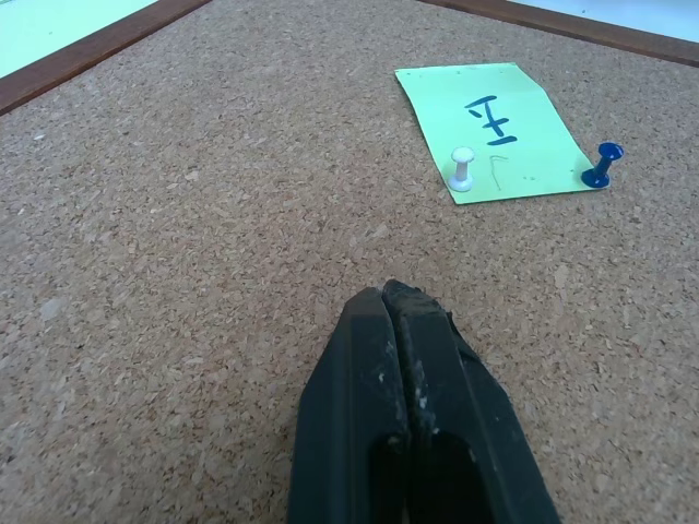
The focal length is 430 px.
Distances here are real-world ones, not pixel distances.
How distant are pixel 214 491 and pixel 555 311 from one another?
87 millimetres

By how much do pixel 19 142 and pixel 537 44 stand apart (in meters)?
0.21

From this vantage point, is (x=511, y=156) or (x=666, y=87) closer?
(x=511, y=156)

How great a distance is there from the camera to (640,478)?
0.277 feet

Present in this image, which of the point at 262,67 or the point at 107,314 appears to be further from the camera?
the point at 262,67

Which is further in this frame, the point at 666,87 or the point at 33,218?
the point at 666,87

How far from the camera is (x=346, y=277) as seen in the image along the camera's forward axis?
0.11 metres

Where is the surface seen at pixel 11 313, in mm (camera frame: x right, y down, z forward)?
(-82, 12, 103)

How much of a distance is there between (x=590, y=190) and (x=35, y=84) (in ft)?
0.67

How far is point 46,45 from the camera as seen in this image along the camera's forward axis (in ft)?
0.66

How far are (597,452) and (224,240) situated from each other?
10.2 cm

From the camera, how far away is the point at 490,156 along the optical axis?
0.471 ft

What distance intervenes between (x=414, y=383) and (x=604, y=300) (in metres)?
0.07

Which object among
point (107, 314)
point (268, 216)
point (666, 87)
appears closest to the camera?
point (107, 314)

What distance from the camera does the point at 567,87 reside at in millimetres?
171

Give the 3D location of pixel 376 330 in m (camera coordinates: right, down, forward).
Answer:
(0.005, 0.011, 0.075)

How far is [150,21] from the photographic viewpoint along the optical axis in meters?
0.20

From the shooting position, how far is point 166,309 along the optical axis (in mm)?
105

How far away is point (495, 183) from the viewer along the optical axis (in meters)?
0.14

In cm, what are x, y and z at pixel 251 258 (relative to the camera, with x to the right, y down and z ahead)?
(-2.6, -0.2, 11.5)

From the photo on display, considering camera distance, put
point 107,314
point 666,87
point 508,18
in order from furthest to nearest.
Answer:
point 508,18, point 666,87, point 107,314

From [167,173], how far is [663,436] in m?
0.15

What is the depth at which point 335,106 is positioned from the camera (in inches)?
6.27
